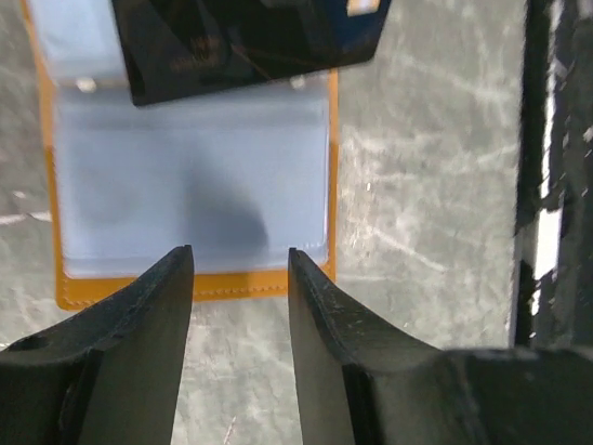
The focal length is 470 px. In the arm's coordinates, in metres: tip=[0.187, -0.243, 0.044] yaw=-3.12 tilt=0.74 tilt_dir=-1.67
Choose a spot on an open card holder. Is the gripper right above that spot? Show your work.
Open card holder: at (192, 181)
Where the gripper would land: (235, 242)
Gap right in the picture ≈ -0.016 m
Gap up in the picture ≈ 0.022 m
Picture right, in the arm's axes = (cos(yaw), sin(yaw)) = (cos(-3.12), sin(-3.12)) = (-1.000, -0.022)
Picture up, in the arm's axes = (-sin(yaw), cos(yaw)) = (0.022, -1.000)
Move = gap right · picture right + gap up · picture up = -0.016 · (-1.000, -0.022) + 0.022 · (0.022, -1.000) = (0.016, -0.022) m
Goal = tip + move = (0.187, -0.243) + (0.016, -0.022) = (0.203, -0.265) m
Length of the move = √(0.016² + (-0.022)²) = 0.027 m
Lined up (within 0.02 m)? 0.027 ≥ 0.02, so no
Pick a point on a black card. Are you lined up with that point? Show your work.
Black card: at (170, 39)
Where the gripper would land: (235, 242)
Gap right in the picture ≈ -0.021 m
Gap up in the picture ≈ 0.066 m
Picture right, in the arm's axes = (cos(yaw), sin(yaw)) = (cos(-3.12), sin(-3.12)) = (-1.000, -0.022)
Picture up, in the arm's axes = (-sin(yaw), cos(yaw)) = (0.022, -1.000)
Move = gap right · picture right + gap up · picture up = -0.021 · (-1.000, -0.022) + 0.066 · (0.022, -1.000) = (0.022, -0.066) m
Goal = tip + move = (0.187, -0.243) + (0.022, -0.066) = (0.209, -0.309) m
Length of the move = √(0.022² + (-0.066)²) = 0.070 m
Lined up (within 0.02 m)? 0.070 ≥ 0.02, so no
